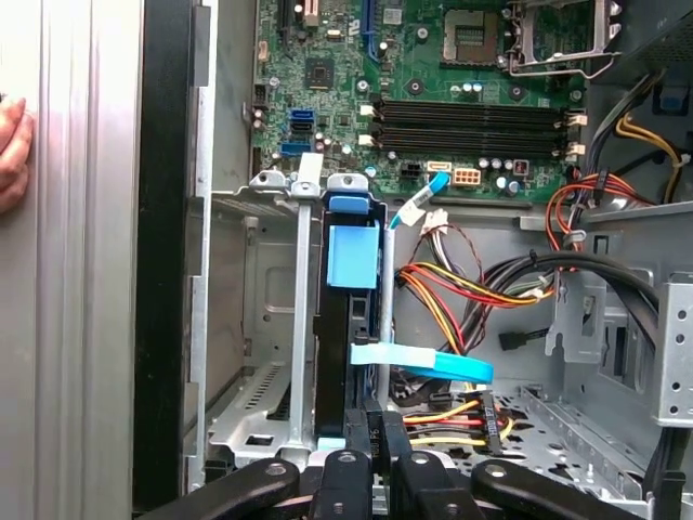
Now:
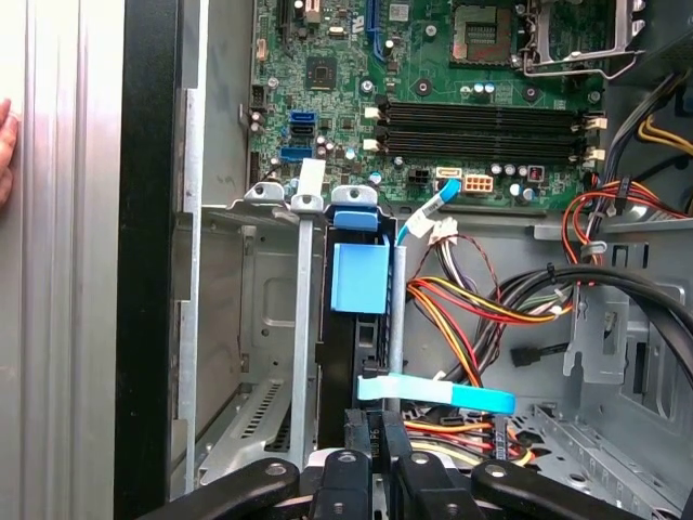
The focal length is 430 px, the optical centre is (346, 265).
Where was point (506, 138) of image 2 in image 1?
[493, 134]
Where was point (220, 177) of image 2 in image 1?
[225, 170]
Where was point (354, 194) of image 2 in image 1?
[348, 181]
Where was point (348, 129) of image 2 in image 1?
[344, 126]
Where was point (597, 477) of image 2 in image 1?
[573, 446]
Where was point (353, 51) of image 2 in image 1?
[349, 53]
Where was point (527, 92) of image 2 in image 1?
[513, 91]
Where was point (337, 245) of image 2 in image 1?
[332, 227]
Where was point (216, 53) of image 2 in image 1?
[221, 55]
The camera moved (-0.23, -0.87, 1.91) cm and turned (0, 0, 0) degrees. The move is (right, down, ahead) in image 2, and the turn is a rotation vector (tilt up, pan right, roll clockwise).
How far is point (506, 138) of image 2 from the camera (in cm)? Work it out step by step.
Same point in image 1: (493, 134)
Lens distortion: small
With the camera's turn undone = (493, 134) rotated by (0, 0, 0) degrees = (493, 134)
Shift in x = 493 − 506 = -13 px
Pixels from centre = 493 − 346 = 147 px
Depth = (focal length × move right − pixels from centre × move ahead) / shift = (430 × (-0.23) − 147 × 1.91) / (-13) = (-98.9 − 280.77) / (-13) = -379.67 / (-13) = 29.2 cm
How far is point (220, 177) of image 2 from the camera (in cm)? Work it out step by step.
Same point in image 1: (225, 170)
Lens distortion: small
With the camera's turn undone = (225, 170) rotated by (0, 0, 0) degrees = (225, 170)
Shift in y = 170 − 177 = -7 px, too small to triangulate
Depth ≈ 25.8 cm
